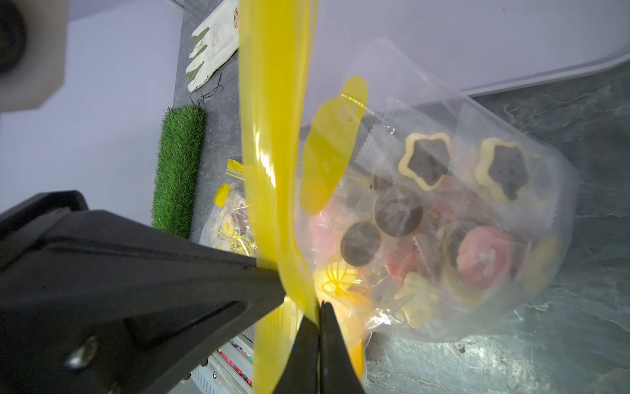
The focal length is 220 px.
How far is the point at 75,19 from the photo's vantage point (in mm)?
508

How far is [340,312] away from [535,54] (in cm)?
22.1

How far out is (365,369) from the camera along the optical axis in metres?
0.213

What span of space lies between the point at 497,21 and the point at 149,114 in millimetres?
751

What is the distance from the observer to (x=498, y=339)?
0.159 metres

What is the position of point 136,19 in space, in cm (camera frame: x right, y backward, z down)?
(-48.0, -58.5, -42.6)

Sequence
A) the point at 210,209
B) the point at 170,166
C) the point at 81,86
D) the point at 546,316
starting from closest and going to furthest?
1. the point at 546,316
2. the point at 210,209
3. the point at 170,166
4. the point at 81,86

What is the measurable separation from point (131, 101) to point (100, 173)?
0.191 meters

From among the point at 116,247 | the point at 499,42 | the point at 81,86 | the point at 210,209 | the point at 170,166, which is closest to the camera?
the point at 116,247

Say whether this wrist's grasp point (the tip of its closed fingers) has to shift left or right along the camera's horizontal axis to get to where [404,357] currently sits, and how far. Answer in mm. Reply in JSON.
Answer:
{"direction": "right", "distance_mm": 78}

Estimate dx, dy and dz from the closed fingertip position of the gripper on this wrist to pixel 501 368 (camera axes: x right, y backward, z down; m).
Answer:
(0.131, -0.061, 0.067)

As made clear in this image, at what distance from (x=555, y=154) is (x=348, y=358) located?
0.610 ft

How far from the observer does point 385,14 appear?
232 mm

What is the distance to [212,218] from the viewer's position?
13.63 inches

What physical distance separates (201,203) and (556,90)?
0.512 m

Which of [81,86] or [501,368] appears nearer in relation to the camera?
[501,368]

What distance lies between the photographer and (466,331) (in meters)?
0.169

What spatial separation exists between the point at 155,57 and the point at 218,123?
0.379 m

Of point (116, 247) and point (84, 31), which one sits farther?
point (84, 31)

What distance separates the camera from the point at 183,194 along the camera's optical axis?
46.2 cm

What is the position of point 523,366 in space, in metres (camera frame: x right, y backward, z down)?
(0.141, -0.150, 0.111)

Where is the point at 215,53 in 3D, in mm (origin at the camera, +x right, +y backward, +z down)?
(-209, -456, -267)

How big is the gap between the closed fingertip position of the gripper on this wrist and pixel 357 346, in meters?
0.105

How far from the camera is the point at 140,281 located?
0.206 ft

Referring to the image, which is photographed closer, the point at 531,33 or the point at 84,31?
the point at 531,33

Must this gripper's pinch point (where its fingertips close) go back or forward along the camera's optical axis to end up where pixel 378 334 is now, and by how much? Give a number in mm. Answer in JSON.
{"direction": "forward", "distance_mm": 117}

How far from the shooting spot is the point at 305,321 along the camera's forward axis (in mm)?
80
